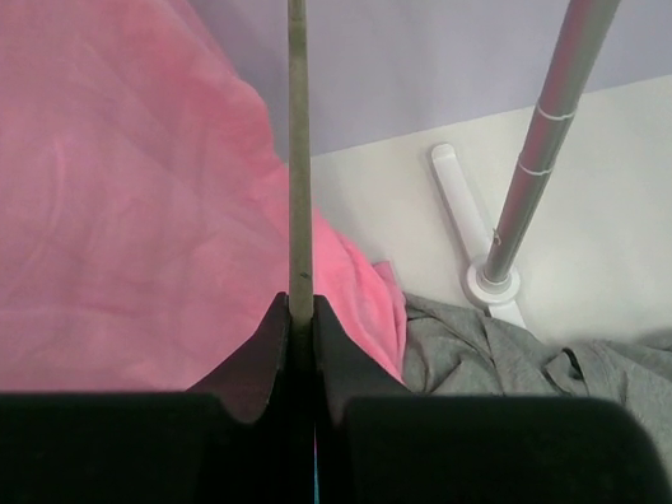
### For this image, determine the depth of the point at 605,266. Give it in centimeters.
55.6

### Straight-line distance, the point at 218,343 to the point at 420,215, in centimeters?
30.5

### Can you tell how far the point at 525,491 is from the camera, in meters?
0.032

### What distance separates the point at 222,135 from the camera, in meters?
0.396

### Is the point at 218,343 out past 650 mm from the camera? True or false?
false

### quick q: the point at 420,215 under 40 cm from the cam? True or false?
false

